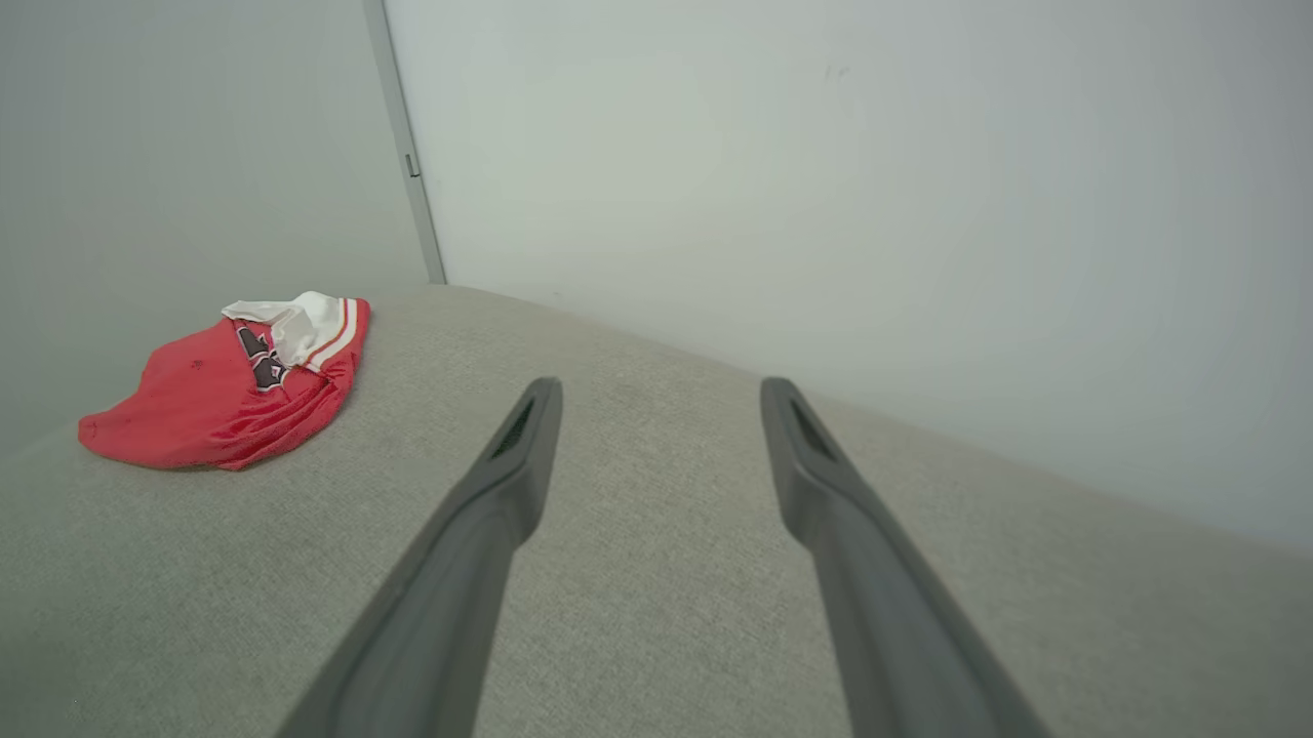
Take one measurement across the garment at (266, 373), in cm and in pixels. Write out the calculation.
Real size ~ 23.8 cm
Opposite edges: (123, 462), (370, 310)
Apparent size = sqrt((370 - 123)**2 + (462 - 310)**2) = 290 px
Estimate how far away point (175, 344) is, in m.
0.415
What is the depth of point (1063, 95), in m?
0.382
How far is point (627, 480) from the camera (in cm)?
32.6
